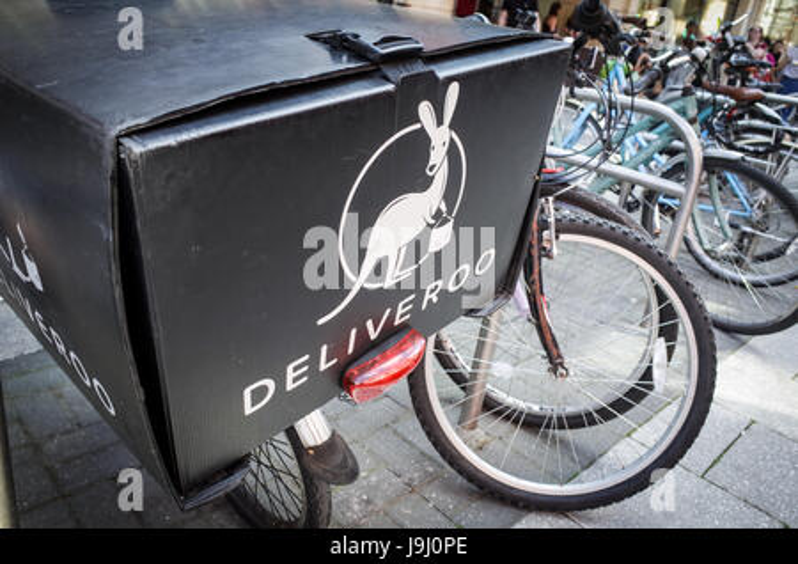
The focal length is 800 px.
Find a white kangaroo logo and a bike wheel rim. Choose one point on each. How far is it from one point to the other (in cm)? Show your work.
White kangaroo logo: at (410, 208), depth ≈ 105.3 cm
Bike wheel rim: at (616, 476), depth ≈ 153.0 cm
Gap across the image ≈ 61.7 cm
Depth gap = 153.0 − 105.3 = 47.7 cm
Straight-line distance = √(gap across the image² + depth gap²) = √(61.7² + 47.7²) = 78.0 cm
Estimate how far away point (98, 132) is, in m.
0.810
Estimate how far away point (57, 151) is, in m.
0.845
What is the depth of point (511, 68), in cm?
109.1
